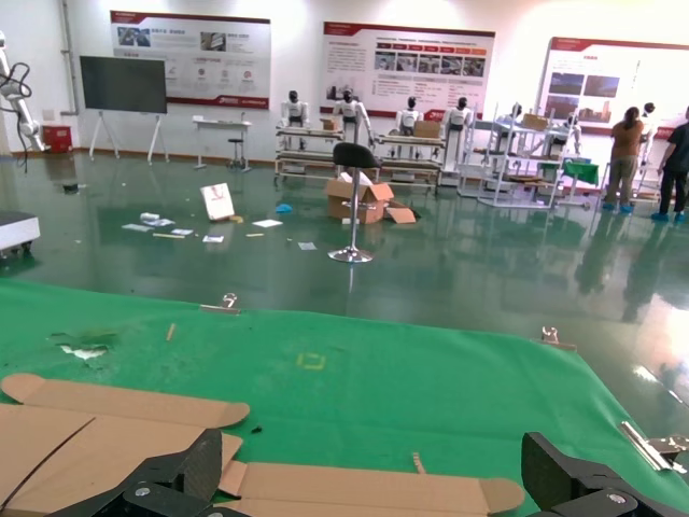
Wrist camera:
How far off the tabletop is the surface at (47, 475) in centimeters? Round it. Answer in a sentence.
It's 3 centimeters up.
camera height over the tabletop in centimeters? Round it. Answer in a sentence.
It's 33 centimeters up.
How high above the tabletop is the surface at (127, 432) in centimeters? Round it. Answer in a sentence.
It's 0 centimeters up.
